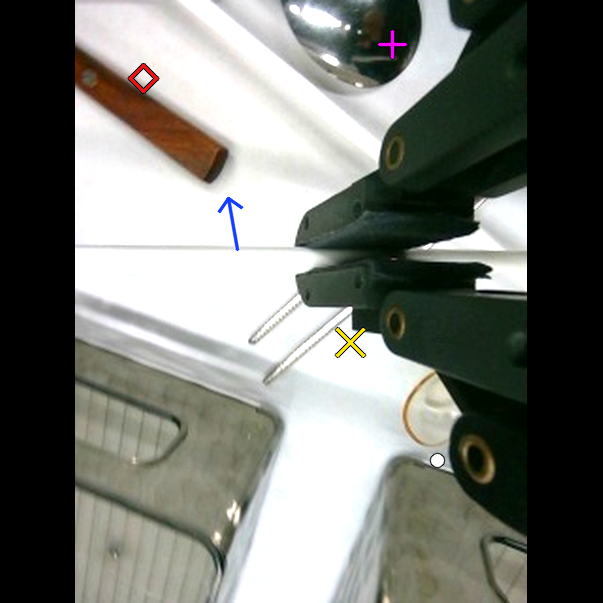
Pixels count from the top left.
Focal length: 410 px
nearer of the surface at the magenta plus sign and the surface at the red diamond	The surface at the magenta plus sign
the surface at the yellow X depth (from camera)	6.9 inches
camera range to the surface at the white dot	7.1 inches
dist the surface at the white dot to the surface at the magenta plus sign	6.6 inches
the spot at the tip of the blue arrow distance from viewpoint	6.7 inches
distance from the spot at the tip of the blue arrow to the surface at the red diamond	2.3 inches
